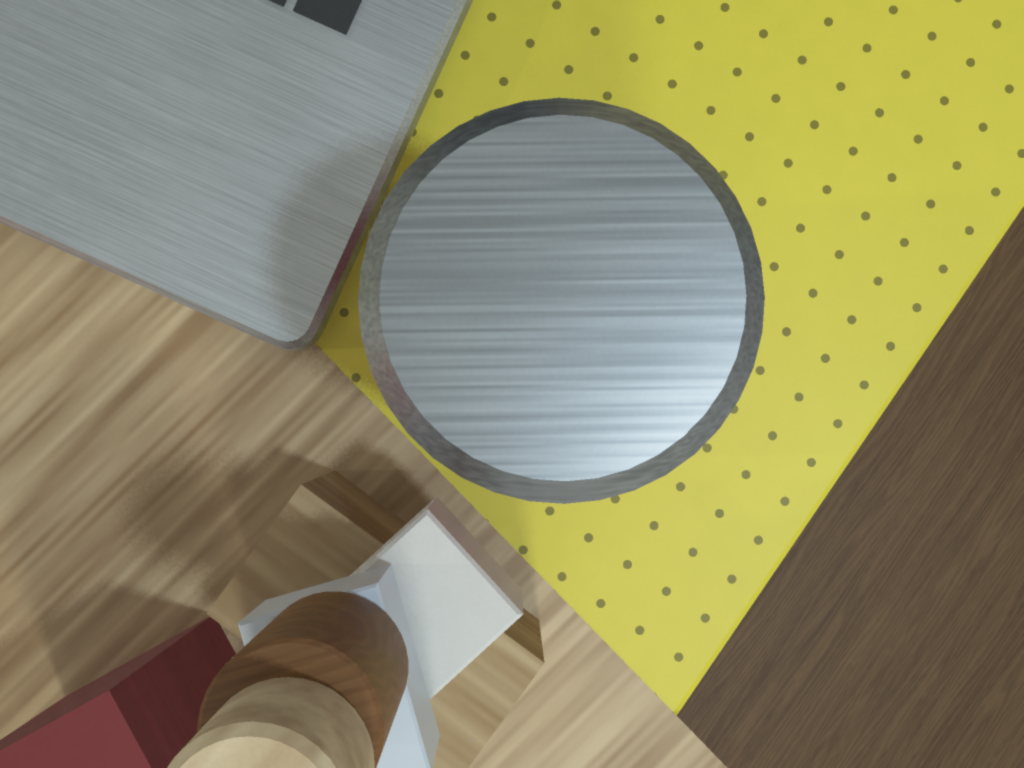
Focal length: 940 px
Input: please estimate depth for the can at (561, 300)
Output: 15 cm
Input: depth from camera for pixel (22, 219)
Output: 26 cm
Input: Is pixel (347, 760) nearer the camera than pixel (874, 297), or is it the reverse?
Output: pixel (347, 760)
